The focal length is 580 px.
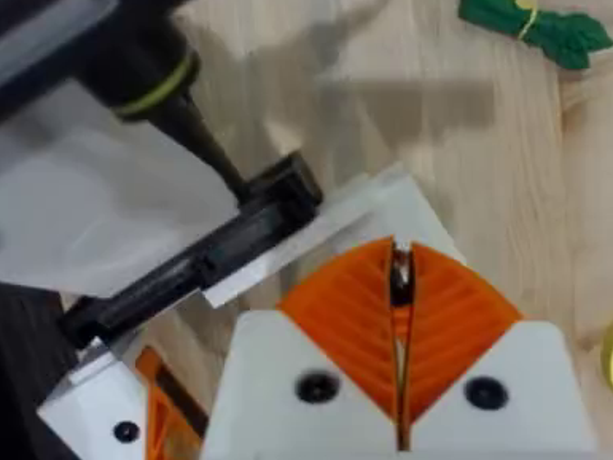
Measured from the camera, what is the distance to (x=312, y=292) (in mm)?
171

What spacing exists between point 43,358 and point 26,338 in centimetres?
5.7

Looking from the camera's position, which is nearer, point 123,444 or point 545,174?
point 123,444

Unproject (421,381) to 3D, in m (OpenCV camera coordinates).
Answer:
(0.028, 0.037, 0.140)

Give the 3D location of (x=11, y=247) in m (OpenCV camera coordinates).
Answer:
(-0.072, 0.004, 0.155)

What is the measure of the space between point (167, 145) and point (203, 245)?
1.69 inches

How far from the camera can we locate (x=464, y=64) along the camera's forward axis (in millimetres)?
373

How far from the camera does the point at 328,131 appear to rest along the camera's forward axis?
1.269 ft

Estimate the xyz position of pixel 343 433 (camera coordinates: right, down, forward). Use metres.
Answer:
(0.008, 0.043, 0.121)

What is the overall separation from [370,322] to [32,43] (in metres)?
0.11

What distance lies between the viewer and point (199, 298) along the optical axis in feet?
1.37

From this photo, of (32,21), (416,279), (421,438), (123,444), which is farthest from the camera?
(123,444)

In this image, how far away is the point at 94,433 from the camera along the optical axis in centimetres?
24.2

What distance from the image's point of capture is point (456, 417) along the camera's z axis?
0.12m

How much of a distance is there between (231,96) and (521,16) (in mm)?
189

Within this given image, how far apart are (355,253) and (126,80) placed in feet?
0.32

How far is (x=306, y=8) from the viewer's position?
370 millimetres

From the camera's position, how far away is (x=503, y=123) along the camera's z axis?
1.247ft

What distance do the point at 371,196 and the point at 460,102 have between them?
7.90 inches

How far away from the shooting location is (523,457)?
10.4cm

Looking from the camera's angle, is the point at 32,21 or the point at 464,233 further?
the point at 464,233

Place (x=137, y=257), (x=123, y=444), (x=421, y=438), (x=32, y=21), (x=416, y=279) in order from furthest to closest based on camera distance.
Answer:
(x=123, y=444) → (x=137, y=257) → (x=416, y=279) → (x=421, y=438) → (x=32, y=21)

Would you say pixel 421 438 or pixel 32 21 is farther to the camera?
pixel 421 438
